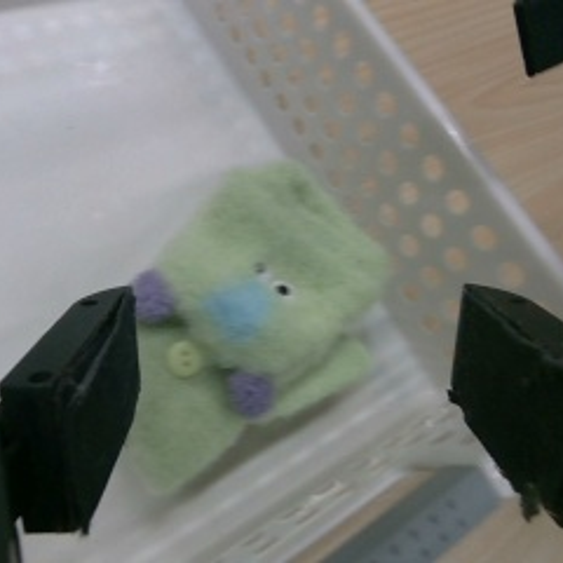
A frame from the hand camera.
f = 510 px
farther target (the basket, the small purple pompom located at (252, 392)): The basket.
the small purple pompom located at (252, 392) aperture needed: 0.5 inches.
